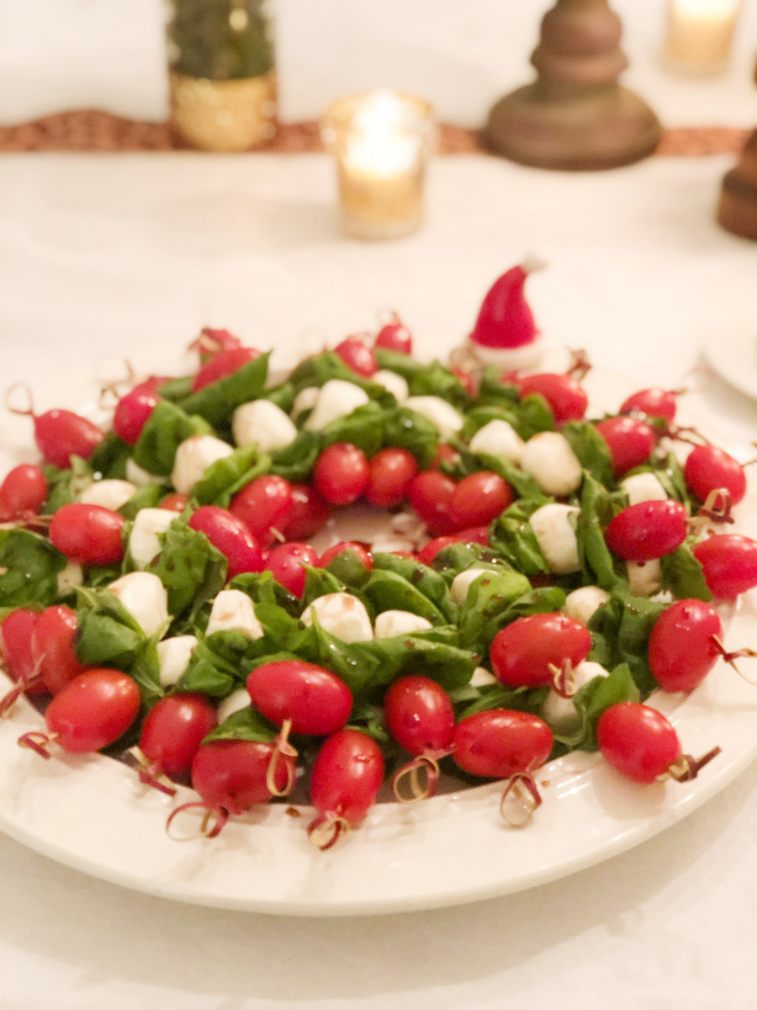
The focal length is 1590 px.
Input: Please tell me how long the red cherry tomato at (537, 648) is.
Output: 2.8 centimeters
Input: Quick question, how long is the white mozzarella ball at (340, 616)?
Output: 1.9 centimeters
Input: Please tell me how long the glass votive holder at (379, 161) is.
Output: 7.2 centimeters
Input: Is the breadth of the glass votive holder at (379, 161) smaller than 2 centimeters?
Output: nope
Input: Need depth of the glass votive holder at (379, 161) from the camera.
Output: 76.8 centimeters
Input: What's the biggest dimension of the santa hat decoration at (508, 321)?
Output: 3.8 centimeters
Input: What is the distance between the green basil leaf at (625, 635) and the glass votive holder at (379, 161), measured point to point?
Output: 37.4 centimeters
